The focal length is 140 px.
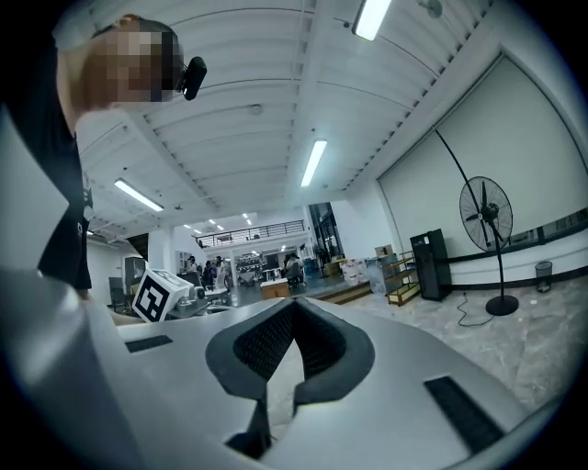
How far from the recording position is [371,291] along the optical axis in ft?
9.685

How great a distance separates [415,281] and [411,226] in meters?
1.128

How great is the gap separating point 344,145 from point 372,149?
72.5 cm

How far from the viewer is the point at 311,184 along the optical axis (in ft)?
11.443

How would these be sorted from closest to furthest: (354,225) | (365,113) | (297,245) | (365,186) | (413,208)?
(365,113), (413,208), (365,186), (354,225), (297,245)

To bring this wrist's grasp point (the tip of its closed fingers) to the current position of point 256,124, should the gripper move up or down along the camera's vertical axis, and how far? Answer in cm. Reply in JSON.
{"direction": "up", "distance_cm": 149.9}

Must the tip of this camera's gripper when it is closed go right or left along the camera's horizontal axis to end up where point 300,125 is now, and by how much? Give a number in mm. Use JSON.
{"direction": "right", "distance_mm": 94}

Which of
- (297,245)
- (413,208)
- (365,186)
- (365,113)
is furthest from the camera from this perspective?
(297,245)

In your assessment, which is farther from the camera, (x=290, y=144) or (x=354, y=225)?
(x=354, y=225)

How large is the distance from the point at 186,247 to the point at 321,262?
4599 millimetres

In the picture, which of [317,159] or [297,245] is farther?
[297,245]

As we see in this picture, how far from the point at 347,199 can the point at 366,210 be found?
0.886m

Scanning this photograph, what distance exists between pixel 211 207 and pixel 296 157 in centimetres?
235.6

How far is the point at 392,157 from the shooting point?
227.9 cm

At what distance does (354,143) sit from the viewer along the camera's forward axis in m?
2.257

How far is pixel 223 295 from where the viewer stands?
2.873 meters

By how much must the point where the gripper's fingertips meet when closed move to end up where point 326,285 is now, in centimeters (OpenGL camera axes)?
(92.8, -151.3, -372.4)

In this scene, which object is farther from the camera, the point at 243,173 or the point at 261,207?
the point at 261,207

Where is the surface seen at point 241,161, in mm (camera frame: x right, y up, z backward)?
(-926, 1227, -2169)

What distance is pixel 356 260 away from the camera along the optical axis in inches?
145.18

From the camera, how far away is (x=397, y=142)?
6.695 feet

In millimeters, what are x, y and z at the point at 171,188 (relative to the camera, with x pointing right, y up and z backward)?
(-2470, 869, -2182)

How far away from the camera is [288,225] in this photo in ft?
16.240

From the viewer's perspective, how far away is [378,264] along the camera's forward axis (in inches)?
103.41

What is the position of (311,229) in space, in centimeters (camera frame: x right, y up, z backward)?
(62.3, 7.5, -503.2)

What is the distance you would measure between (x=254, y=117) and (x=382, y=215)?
125.77 inches

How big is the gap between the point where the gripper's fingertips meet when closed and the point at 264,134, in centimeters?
225.5
